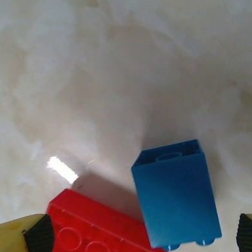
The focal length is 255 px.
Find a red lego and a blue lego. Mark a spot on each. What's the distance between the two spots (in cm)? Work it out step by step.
Red lego: at (106, 245), depth ≈ 12.5 cm
Blue lego: at (176, 193), depth ≈ 10.7 cm
Gap across the image ≈ 4.4 cm
Depth gap = 12.5 − 10.7 = 1.8 cm
Distance = √(gap across the image² + depth gap²) = √(4.4² + 1.8²) = 4.8 cm
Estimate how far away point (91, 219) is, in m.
0.125
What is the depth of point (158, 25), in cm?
12.8
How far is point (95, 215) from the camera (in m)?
0.129
